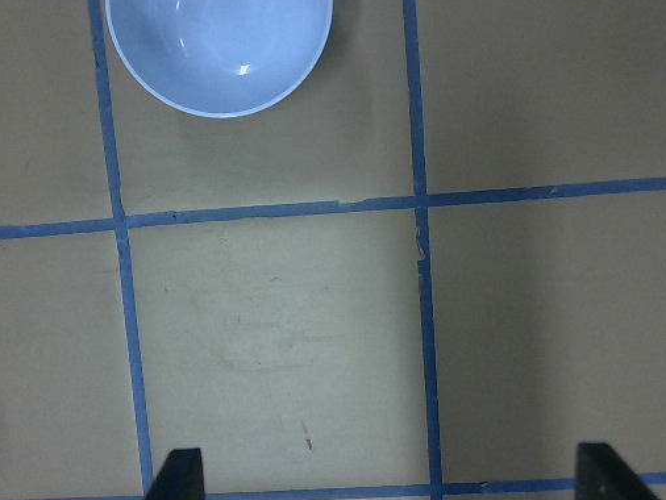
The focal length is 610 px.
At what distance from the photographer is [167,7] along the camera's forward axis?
0.447 meters

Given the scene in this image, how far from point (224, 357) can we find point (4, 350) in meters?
0.186

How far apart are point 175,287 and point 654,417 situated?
398mm

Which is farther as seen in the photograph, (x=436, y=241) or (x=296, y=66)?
(x=436, y=241)

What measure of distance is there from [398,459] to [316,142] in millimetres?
267

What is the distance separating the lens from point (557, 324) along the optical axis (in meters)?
0.481

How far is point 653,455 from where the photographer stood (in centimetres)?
49.0

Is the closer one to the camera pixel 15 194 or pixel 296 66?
pixel 296 66

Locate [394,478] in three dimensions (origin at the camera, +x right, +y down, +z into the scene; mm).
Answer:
(51, 189, 508)

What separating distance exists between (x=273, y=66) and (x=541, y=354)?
0.306m

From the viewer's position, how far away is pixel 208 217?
0.489 metres

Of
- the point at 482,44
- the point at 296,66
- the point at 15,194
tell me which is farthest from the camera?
the point at 15,194

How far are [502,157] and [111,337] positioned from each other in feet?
1.139

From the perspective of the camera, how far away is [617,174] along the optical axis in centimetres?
46.3

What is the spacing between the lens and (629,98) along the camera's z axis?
0.455m

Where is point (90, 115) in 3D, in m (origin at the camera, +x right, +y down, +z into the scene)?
(-0.192, -0.107, 0.484)

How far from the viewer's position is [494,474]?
0.502m

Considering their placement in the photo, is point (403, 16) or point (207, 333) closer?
point (403, 16)

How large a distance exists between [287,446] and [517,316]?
0.711ft

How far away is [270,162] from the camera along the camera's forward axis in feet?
1.577

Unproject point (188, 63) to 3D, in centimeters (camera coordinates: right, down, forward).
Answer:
(-10.8, -14.0, 45.6)

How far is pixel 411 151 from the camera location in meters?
0.473

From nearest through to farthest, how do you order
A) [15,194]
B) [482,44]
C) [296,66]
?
[296,66], [482,44], [15,194]
